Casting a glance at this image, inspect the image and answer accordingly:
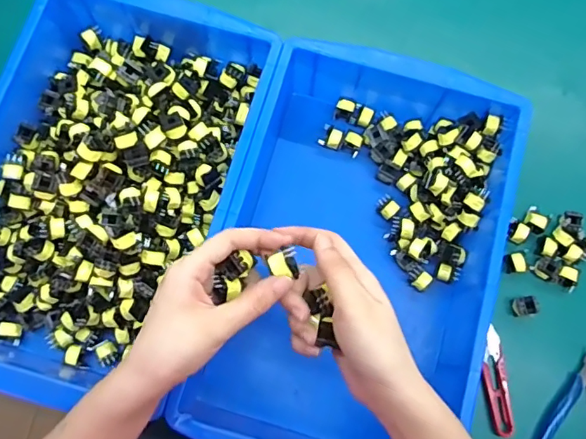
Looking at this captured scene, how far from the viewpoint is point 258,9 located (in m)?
0.699

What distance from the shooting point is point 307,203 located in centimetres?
52.4

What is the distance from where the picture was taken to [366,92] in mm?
528

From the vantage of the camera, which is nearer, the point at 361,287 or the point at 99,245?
the point at 361,287

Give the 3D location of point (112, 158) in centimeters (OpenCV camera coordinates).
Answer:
(-15.6, -5.2, 43.7)

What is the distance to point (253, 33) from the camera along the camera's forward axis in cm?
47.1

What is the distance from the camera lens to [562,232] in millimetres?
494

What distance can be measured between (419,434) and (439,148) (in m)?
0.265

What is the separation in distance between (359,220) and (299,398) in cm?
18.3

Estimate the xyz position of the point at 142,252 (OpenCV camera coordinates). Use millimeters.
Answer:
(-129, 28, 434)

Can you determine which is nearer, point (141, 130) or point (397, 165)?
point (141, 130)

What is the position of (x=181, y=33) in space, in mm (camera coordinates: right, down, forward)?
(-115, -191, 523)

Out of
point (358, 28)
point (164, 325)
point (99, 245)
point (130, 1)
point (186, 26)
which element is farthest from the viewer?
point (358, 28)

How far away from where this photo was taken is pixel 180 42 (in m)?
0.526

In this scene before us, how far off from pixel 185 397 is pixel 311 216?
0.211 meters

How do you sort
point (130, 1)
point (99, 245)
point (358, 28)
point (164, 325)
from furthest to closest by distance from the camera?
1. point (358, 28)
2. point (130, 1)
3. point (99, 245)
4. point (164, 325)

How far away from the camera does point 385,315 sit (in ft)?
1.089

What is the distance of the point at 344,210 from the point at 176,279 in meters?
0.234

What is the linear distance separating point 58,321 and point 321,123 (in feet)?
1.045

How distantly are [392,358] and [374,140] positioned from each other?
0.256 m

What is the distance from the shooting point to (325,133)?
52.5cm

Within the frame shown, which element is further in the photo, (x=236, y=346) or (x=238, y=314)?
(x=236, y=346)

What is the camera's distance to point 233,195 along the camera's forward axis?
43.4 centimetres
